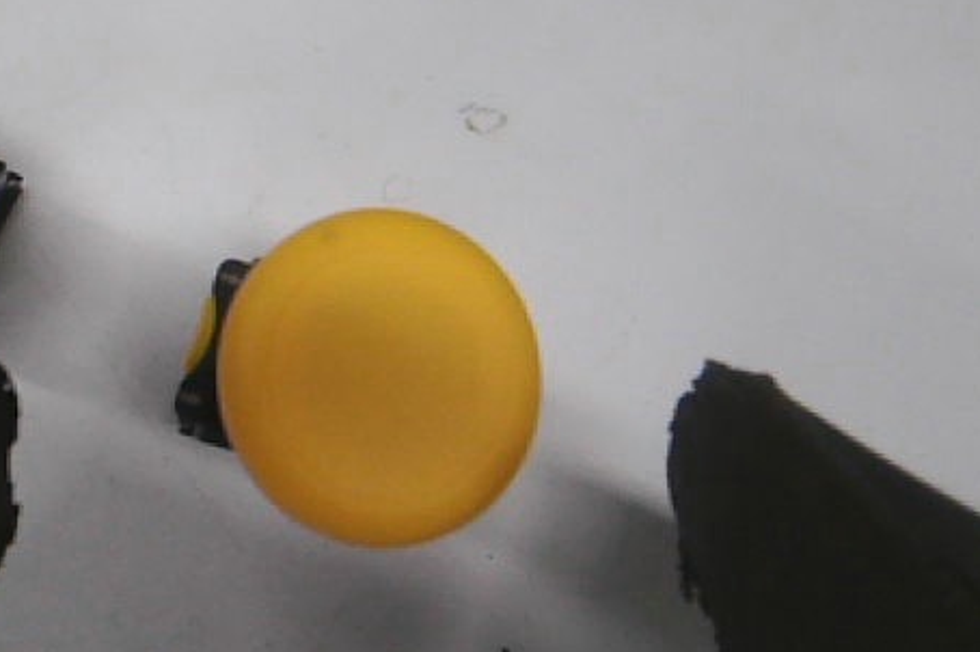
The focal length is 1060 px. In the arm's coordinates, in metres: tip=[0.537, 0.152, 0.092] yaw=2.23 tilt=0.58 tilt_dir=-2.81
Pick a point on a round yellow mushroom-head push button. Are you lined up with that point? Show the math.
Round yellow mushroom-head push button: at (378, 378)
Spot straight below the gripper: (342, 501)
Offset right in the image ≈ 0.005 m
Offset up in the image ≈ 0.014 m
Image right, in the arm's axes = (cos(yaw), sin(yaw)) = (cos(2.23), sin(2.23)) = (-0.612, 0.790)
Image up, in the arm's axes = (-sin(yaw), cos(yaw)) = (-0.790, -0.612)
Move = offset right × image right + offset up × image up = 0.005 × (-0.612, 0.790) + 0.014 × (-0.790, -0.612) = (-0.014, -0.005) m
Target = tip + move = (0.537, 0.152) + (-0.014, -0.005) = (0.523, 0.147) m
Length of the move = √((-0.014)² + (-0.005)²) = 0.015 m
Lined up (within 0.02 m)? 0.015 < 0.02, so yes
